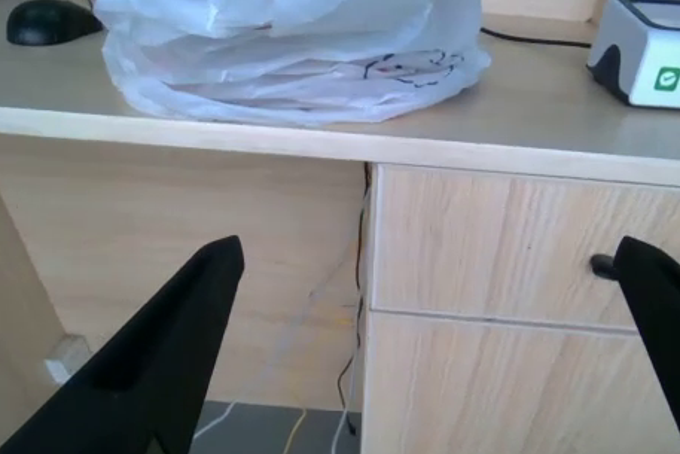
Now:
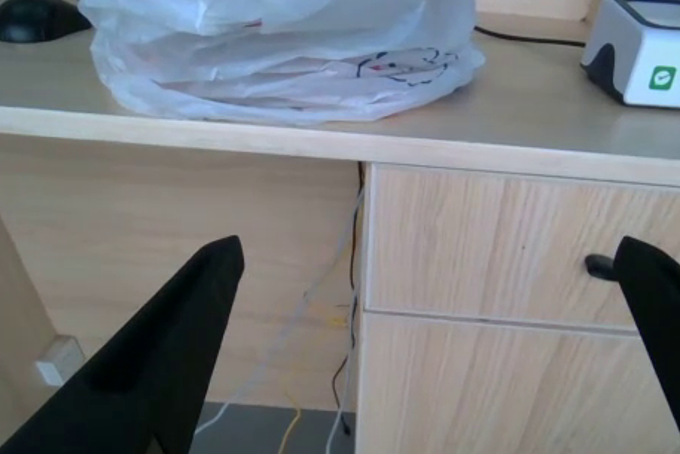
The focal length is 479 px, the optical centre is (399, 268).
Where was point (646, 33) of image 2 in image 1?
[651, 34]
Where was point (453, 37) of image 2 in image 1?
[459, 39]
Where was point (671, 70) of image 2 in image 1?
[677, 71]
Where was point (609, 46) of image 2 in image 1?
[614, 48]
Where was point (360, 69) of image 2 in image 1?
[368, 70]
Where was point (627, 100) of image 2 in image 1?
[632, 101]
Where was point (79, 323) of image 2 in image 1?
[88, 322]
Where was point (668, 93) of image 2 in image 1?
[674, 93]
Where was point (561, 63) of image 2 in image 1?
[567, 64]
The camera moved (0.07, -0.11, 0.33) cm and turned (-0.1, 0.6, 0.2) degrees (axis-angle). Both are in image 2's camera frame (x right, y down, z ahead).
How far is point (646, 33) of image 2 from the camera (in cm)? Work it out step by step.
Same point in image 1: (651, 34)
Lens distortion: small
Corrected for the turn = (651, 34) rotated by (0.1, -0.6, -0.2) degrees = (644, 33)
Shift in x = 644 − 646 = -2 px, too small to triangulate
Depth ≈ 36.0 cm
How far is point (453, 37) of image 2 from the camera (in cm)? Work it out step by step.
Same point in image 1: (459, 39)
Lens distortion: small
Corrected for the turn = (459, 39) rotated by (0.1, -0.6, -0.2) degrees = (453, 38)
Shift in y = 38 − 37 = 1 px, too small to triangulate
Depth ≈ 33.4 cm
